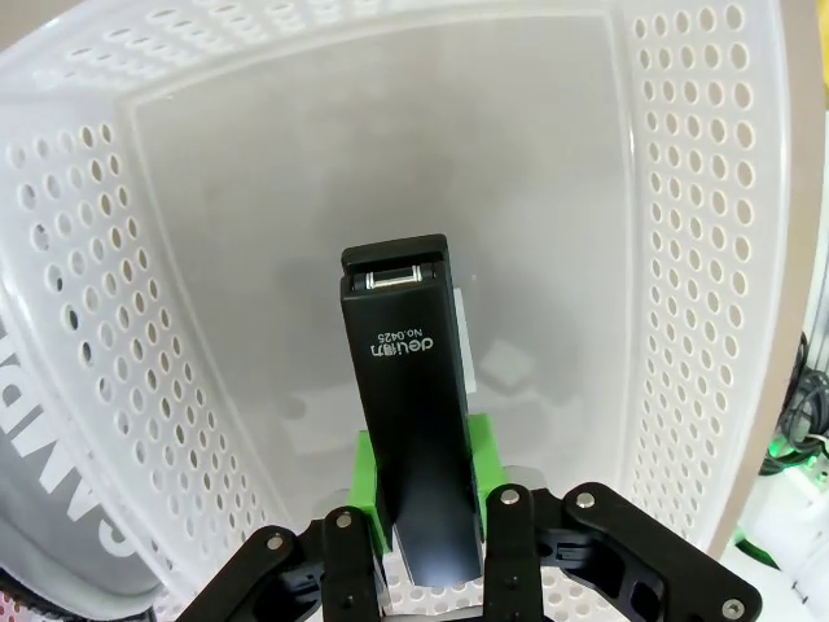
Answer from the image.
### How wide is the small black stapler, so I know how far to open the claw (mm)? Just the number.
27

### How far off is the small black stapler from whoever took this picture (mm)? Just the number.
120

